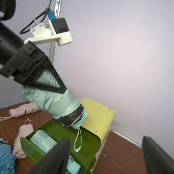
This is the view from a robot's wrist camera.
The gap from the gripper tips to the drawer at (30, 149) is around 281 millimetres.
